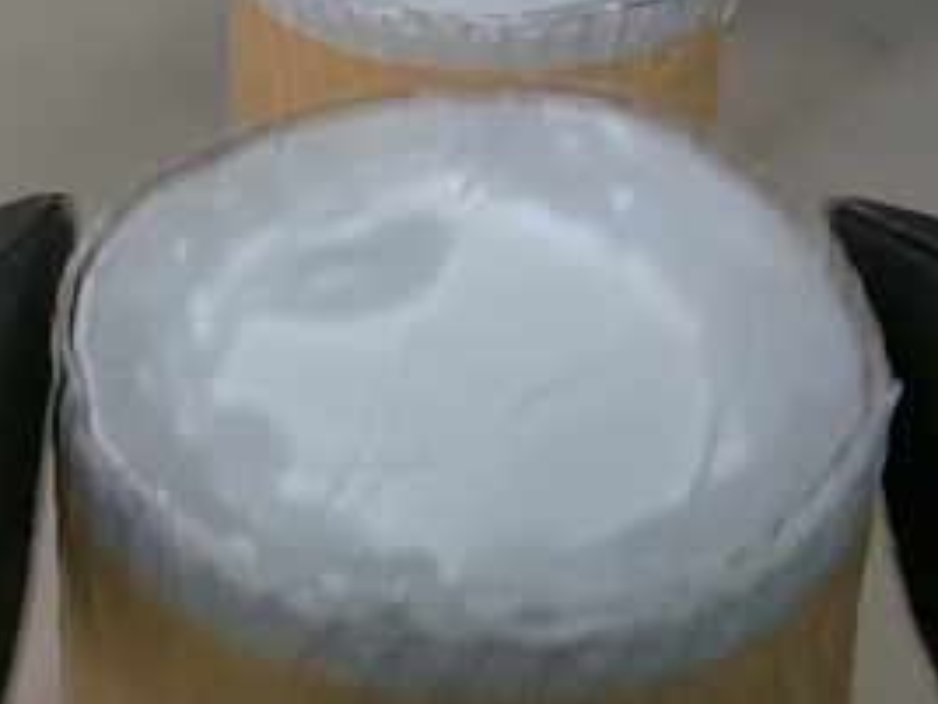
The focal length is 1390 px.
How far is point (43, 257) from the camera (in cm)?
9.5
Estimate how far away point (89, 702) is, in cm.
8.6
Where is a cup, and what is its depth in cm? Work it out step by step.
Location: (477, 408)
Edges: (61, 539), (866, 539)
Size in the image = 866 - 61 = 805 px
Real size ≈ 4.7 cm
Distance from the camera = focal length * real size / size in the image = 1390 * 4.7 / 805 = 8.1 cm
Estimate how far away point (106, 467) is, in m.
0.078
